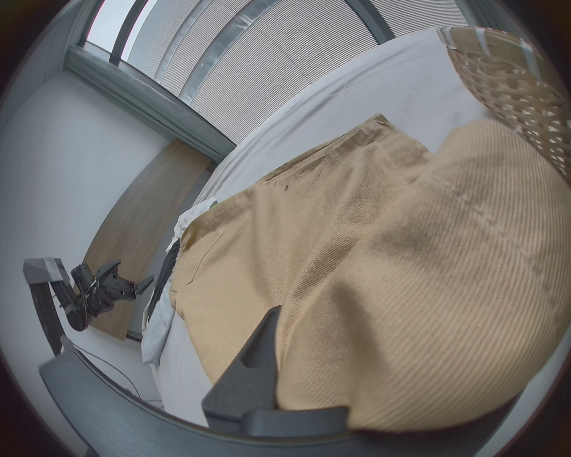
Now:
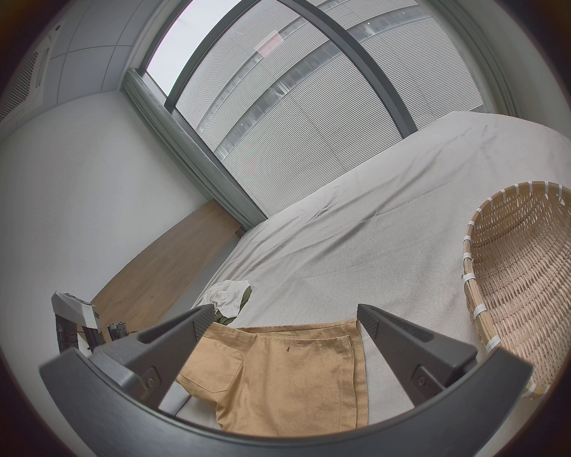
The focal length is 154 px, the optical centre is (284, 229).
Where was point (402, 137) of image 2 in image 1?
[378, 43]
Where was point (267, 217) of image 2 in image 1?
[237, 144]
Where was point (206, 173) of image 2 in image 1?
[163, 110]
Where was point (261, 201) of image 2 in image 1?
[228, 129]
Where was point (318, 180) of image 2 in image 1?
[288, 95]
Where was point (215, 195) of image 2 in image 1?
[177, 132]
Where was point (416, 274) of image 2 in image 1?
[396, 105]
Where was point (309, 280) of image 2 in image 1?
[271, 160]
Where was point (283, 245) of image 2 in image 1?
[249, 152]
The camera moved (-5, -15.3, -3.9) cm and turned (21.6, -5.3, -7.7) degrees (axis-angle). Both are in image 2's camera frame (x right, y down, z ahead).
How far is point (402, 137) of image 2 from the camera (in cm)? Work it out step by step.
Match in image 1: (378, 43)
Lens distortion: too large to triangulate
Depth ~ 81.1 cm
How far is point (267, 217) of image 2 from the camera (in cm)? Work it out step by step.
Match in image 1: (237, 144)
Lens distortion: too large to triangulate
Depth ~ 150.2 cm
